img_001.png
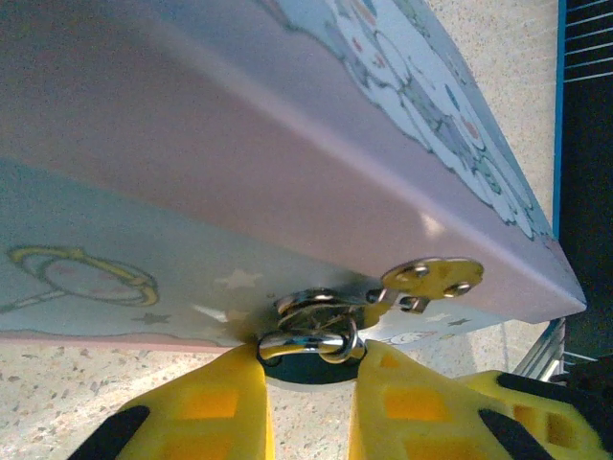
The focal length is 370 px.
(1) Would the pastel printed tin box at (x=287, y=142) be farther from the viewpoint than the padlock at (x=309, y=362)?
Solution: No
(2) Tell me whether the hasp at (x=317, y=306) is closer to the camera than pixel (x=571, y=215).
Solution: Yes
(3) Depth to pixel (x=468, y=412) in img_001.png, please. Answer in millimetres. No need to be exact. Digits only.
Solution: 62
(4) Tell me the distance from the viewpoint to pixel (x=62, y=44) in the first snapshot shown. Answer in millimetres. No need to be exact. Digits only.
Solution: 30
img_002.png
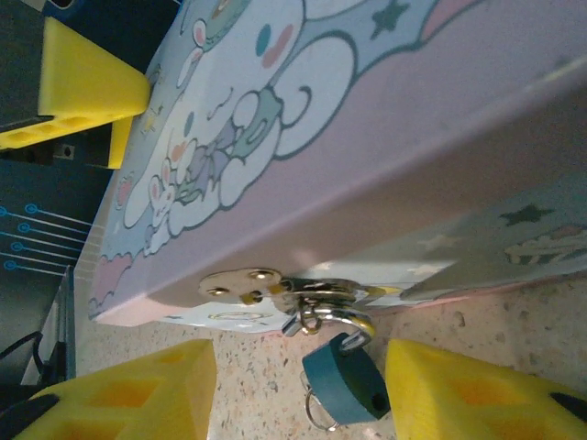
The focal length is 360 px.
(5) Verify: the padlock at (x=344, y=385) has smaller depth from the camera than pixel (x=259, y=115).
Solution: No
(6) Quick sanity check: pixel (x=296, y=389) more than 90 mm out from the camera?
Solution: Yes
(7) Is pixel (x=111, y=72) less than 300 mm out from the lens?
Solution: Yes
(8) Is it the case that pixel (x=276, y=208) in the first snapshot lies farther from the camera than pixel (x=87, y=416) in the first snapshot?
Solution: No
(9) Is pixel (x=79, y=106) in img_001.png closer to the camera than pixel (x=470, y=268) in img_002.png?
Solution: Yes
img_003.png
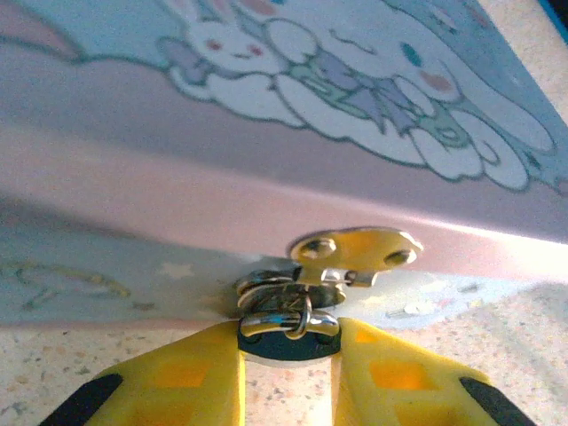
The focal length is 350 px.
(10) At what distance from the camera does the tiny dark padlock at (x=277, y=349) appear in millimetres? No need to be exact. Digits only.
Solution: 81
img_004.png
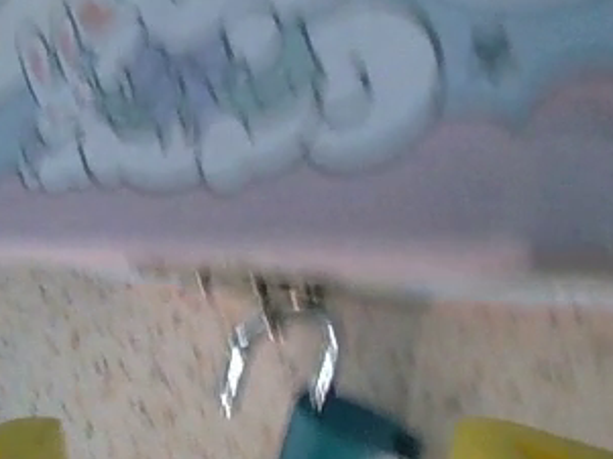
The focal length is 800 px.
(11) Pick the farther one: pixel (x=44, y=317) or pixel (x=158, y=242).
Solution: pixel (x=44, y=317)
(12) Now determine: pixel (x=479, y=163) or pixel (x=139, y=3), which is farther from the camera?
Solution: pixel (x=139, y=3)
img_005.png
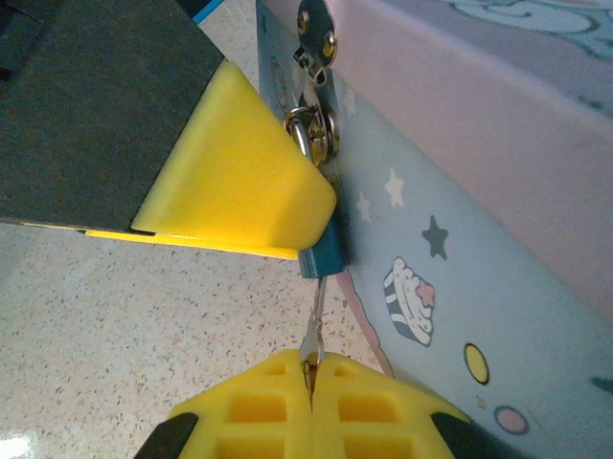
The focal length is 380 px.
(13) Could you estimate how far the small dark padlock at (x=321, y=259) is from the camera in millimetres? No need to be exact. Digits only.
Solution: 88
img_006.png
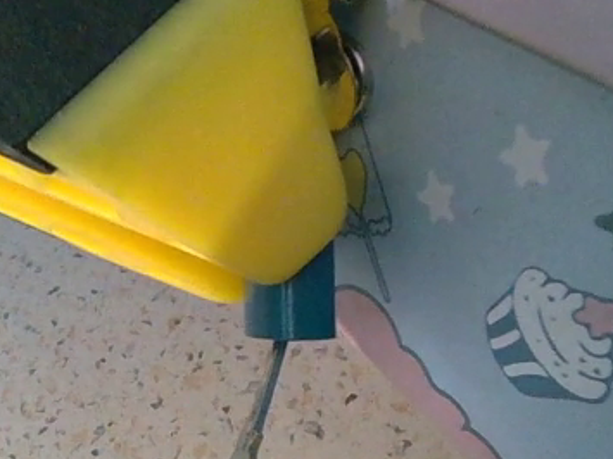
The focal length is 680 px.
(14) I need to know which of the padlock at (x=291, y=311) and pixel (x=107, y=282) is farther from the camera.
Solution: pixel (x=107, y=282)
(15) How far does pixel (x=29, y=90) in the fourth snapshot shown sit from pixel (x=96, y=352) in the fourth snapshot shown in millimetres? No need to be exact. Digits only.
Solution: 103
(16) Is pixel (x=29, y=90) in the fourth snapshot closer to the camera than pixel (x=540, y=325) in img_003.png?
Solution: Yes
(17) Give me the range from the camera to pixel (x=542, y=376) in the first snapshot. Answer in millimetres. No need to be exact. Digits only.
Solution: 540
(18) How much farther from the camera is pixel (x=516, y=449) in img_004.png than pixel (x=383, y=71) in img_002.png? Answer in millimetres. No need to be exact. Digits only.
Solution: 41
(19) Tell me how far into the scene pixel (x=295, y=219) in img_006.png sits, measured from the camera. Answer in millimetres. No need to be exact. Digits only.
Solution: 86
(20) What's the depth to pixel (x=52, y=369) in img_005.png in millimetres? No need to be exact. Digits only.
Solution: 281
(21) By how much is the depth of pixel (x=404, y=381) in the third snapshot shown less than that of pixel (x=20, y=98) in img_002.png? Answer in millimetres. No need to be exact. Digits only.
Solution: 56
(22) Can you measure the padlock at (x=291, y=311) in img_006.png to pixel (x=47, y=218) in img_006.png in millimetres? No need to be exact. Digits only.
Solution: 37
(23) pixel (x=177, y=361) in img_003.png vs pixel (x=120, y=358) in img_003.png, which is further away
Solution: pixel (x=120, y=358) in img_003.png
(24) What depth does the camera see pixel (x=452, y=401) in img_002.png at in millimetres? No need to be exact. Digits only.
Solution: 62
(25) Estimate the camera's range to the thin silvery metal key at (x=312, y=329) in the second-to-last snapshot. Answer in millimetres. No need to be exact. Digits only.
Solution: 93
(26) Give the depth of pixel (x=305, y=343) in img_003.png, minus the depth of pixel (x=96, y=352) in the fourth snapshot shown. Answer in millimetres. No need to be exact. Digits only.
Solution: -135
